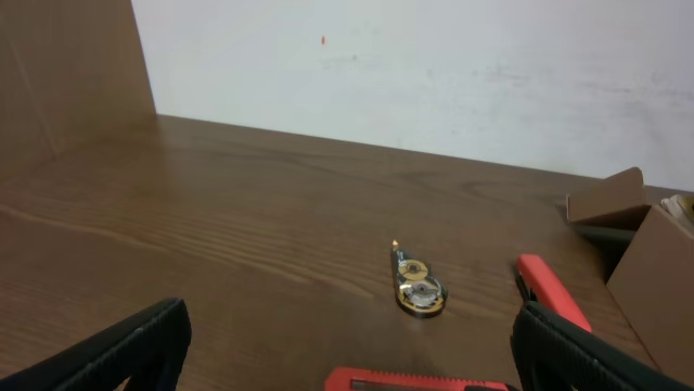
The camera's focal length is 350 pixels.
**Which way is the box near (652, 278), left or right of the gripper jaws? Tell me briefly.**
Measured against the claw, the box lies right.

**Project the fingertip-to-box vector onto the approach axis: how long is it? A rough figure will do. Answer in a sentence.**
In the gripper's forward direction, the gap from the tips to the box measures 164 mm.

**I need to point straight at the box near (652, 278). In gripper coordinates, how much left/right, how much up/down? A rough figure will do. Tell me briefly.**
The gripper should go 257 mm right and 120 mm down.

